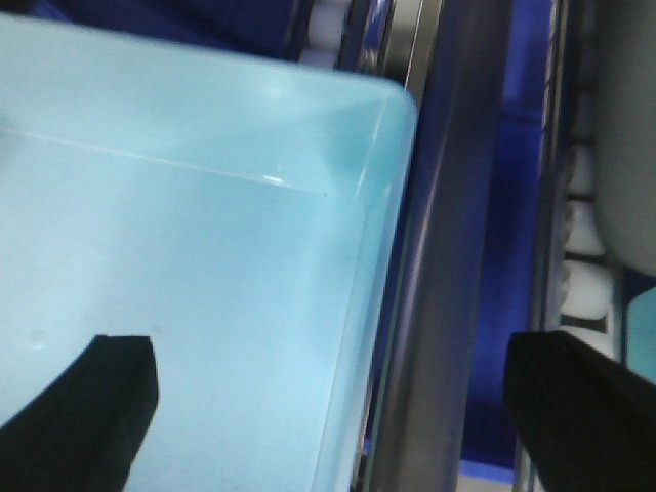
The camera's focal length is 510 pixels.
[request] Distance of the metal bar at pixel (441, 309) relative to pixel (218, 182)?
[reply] 5.4in
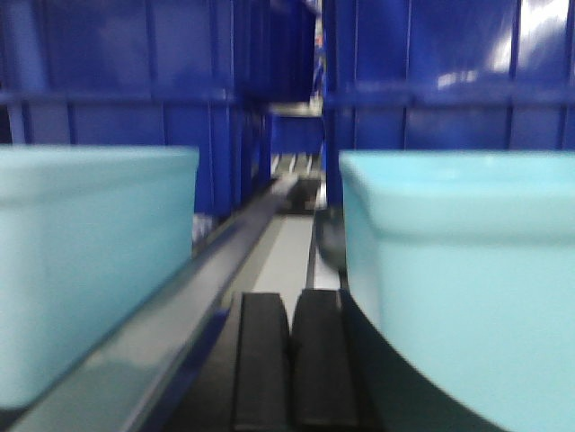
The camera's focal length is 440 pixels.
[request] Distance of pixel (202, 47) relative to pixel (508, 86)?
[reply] 15.4in
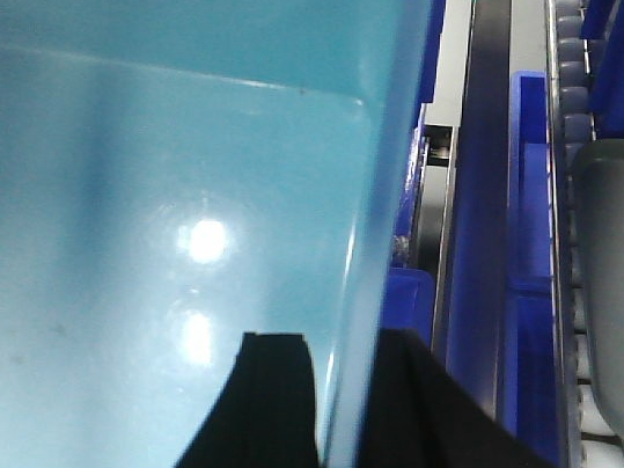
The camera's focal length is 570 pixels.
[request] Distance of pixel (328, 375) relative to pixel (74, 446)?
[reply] 3.3in
